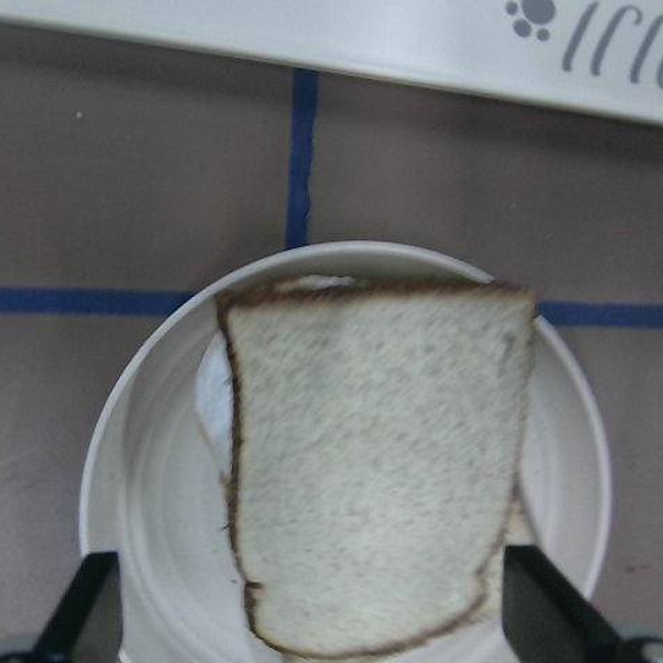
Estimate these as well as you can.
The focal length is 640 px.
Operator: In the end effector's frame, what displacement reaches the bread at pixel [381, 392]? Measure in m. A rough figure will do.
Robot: right: 0.03 m, then up: 0.03 m, then forward: 0.05 m
